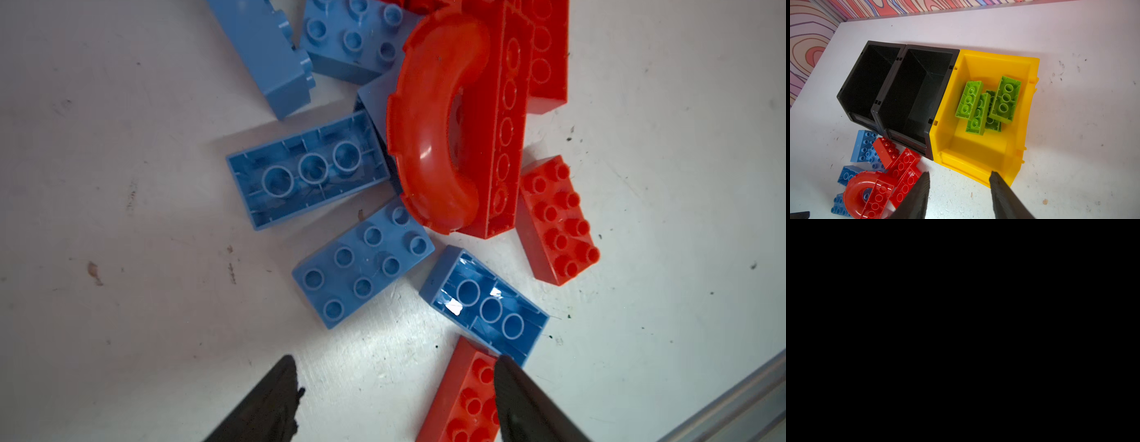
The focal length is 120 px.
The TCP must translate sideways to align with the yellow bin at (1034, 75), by 100 mm right.
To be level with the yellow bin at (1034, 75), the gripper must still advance 107 mm.
